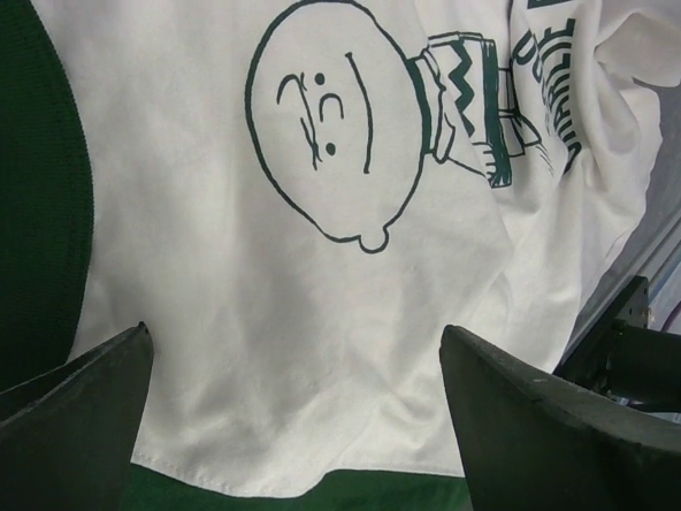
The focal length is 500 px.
<question>How far off are the gripper fingertips from the T-shirt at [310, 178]?</question>
<answer>Approximately 7.2 centimeters</answer>
